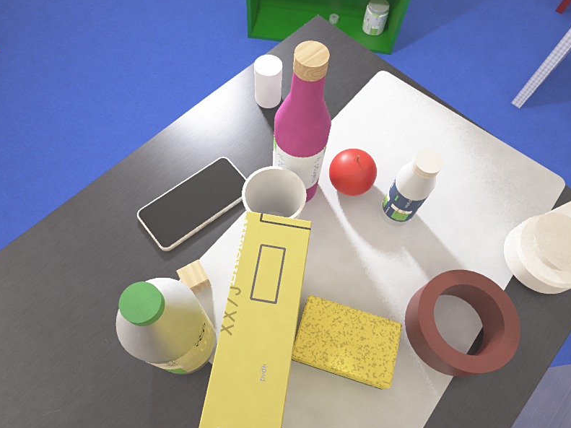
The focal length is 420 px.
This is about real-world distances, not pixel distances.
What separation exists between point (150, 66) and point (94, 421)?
1.383 meters

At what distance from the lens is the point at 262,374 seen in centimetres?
28.7

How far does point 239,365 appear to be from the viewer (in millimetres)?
289

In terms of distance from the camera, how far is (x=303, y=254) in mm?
325

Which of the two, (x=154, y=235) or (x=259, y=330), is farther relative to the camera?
(x=154, y=235)

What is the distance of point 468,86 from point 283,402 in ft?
5.215

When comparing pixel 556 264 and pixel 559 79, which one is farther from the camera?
pixel 559 79

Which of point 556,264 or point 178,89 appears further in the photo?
point 178,89

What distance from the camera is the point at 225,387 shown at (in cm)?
28.3

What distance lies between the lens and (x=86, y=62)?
155.2 cm

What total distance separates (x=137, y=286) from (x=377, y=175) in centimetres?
37.4

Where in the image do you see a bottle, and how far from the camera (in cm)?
(304, 118), 40.9 cm

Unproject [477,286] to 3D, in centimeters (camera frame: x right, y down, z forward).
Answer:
(21.3, 8.0, 47.1)

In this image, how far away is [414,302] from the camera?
47.9 cm

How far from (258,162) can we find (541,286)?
383 mm

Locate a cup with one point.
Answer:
(274,193)

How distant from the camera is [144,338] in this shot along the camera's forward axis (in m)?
0.327

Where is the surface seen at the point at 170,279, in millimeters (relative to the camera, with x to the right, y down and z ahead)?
(-100, 57, 369)

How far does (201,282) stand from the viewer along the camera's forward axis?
48.0cm

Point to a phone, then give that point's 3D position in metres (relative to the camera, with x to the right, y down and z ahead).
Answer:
(193,203), at (-0.118, -0.013, 0.542)
